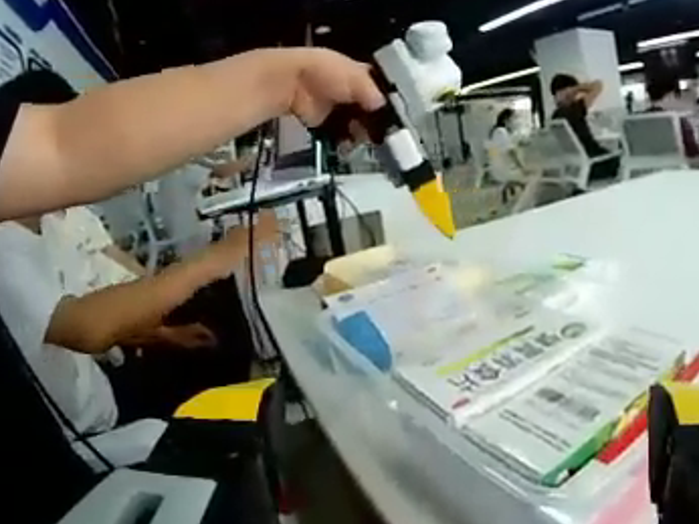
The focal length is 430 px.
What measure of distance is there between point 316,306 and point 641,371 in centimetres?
41.5

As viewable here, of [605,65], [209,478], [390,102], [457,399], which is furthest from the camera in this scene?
[605,65]

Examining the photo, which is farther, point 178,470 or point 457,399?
point 457,399

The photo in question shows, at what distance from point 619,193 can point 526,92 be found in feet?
13.909

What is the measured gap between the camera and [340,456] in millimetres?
259

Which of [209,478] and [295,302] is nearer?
[209,478]

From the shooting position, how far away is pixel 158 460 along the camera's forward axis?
3.27 inches

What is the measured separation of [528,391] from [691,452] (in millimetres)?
133

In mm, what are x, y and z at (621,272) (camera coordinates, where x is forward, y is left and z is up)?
(412, -301, -19)

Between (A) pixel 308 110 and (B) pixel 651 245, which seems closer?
(A) pixel 308 110

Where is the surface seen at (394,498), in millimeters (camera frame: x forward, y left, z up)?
(210, -17, -130)

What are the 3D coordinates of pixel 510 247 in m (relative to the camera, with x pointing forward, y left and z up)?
(0.618, -0.243, 0.019)

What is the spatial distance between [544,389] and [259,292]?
517 millimetres

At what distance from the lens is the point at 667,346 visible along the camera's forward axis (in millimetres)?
181

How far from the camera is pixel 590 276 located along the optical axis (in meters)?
0.372

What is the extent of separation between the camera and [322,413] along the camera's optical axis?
1.010ft

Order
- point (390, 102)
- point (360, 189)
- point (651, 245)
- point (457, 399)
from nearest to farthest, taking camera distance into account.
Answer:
point (457, 399) < point (390, 102) < point (651, 245) < point (360, 189)

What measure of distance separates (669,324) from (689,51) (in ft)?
13.857

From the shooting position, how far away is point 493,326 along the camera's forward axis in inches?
10.09

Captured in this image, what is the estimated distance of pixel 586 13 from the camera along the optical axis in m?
3.670

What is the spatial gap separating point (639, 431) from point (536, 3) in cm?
473.8

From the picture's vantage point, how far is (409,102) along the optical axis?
15.58 inches

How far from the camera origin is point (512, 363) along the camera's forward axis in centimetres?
21.2
